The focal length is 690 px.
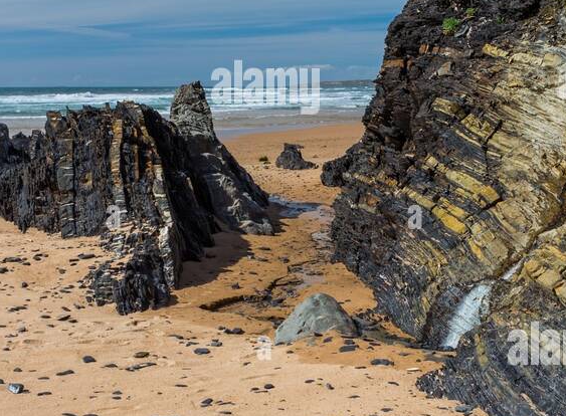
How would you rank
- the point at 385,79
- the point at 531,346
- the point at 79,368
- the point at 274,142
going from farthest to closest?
the point at 274,142 → the point at 385,79 → the point at 79,368 → the point at 531,346

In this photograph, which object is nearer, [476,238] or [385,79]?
[476,238]

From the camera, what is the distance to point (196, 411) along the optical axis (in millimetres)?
7369

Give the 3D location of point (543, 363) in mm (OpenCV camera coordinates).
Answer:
(2530, 1487, 6978)

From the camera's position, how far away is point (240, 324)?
11074mm

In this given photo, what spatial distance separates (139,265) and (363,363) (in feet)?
15.4

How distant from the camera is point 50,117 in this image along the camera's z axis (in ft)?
50.7

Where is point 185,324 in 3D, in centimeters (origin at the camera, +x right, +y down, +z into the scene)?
(-152, 176, 1085)

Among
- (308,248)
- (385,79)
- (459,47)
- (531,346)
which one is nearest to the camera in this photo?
(531,346)

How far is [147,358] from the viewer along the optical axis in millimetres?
9316

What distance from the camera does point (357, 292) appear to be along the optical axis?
12.2 m

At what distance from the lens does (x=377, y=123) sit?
1325 centimetres

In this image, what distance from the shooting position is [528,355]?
7149mm

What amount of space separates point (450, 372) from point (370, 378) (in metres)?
0.92

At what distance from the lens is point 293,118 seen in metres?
60.6

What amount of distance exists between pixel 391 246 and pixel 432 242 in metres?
1.26

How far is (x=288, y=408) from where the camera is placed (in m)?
7.38

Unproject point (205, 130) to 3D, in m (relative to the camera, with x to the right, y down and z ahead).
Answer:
(-2.18, -2.21, 19.09)

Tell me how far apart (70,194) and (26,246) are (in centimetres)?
137

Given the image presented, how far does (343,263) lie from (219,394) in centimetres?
641

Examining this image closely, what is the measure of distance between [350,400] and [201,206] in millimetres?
9120

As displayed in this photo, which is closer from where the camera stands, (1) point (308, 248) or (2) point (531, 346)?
(2) point (531, 346)

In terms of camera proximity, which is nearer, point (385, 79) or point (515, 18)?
point (515, 18)
